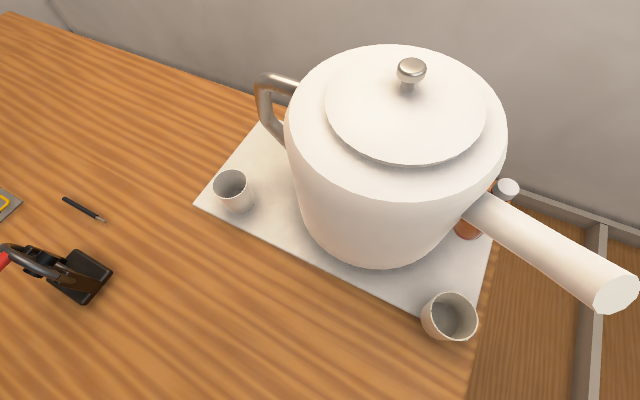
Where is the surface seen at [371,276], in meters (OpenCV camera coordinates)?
(0.090, 0.134, 0.502)

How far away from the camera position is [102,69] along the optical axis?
829 mm

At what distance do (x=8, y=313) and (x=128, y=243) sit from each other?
21.8 cm

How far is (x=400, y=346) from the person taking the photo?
455 millimetres

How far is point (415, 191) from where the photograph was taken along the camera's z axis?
30.1 centimetres

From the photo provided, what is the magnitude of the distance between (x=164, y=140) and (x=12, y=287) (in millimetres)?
395

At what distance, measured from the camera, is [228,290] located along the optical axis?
1.672 ft

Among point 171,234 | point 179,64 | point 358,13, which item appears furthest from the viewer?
point 179,64

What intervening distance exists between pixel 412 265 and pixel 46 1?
9.424 ft

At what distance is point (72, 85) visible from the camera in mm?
801

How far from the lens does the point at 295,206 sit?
0.58 m

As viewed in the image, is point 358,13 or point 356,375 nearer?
point 356,375

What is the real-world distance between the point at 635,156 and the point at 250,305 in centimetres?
135.1

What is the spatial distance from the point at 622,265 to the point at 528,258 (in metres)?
1.41

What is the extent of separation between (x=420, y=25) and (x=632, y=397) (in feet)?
4.88

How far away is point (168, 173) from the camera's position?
2.098 ft

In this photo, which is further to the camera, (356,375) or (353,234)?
(356,375)

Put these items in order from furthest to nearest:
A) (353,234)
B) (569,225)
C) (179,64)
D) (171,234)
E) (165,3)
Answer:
(179,64) → (165,3) → (569,225) → (171,234) → (353,234)

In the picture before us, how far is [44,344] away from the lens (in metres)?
0.48

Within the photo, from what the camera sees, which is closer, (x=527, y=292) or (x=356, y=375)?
(x=356, y=375)

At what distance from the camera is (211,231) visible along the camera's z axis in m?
0.57

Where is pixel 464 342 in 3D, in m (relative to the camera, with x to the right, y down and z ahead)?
(0.229, 0.226, 0.454)

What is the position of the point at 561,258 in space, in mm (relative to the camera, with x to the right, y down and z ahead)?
(236, 57, 280)
